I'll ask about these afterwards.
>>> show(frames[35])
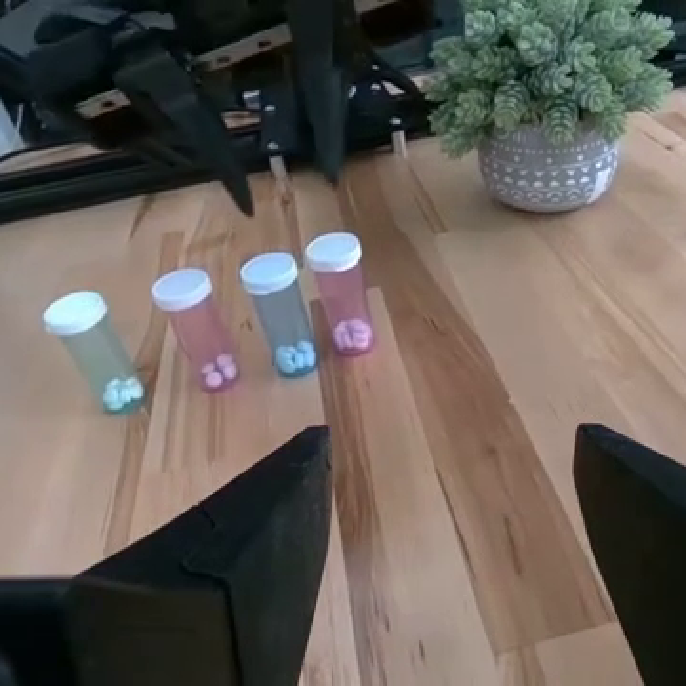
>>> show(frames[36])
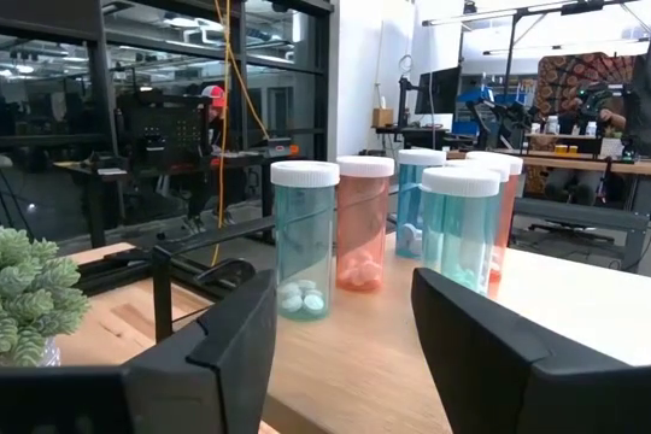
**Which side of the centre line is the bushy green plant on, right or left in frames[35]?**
right

